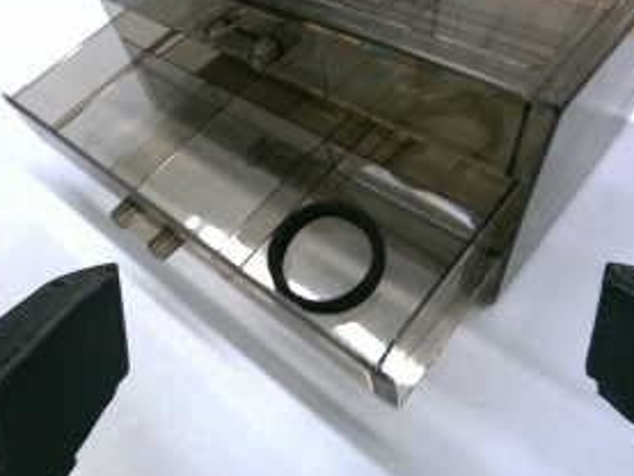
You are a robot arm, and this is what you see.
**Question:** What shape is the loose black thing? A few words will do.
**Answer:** A round ring

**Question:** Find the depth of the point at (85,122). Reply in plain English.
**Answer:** 31.5 cm, roughly.

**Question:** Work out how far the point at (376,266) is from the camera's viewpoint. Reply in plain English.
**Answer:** The depth is 21.9 cm.

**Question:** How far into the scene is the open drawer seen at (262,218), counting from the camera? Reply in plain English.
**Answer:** Roughly 24.8 cm.

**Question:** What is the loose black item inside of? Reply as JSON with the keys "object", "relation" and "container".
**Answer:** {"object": "black ring", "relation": "in", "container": "open see-through drawer"}

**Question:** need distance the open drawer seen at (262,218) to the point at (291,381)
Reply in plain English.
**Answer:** approx 8.5 cm

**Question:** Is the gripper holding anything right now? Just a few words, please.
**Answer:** No, nothing

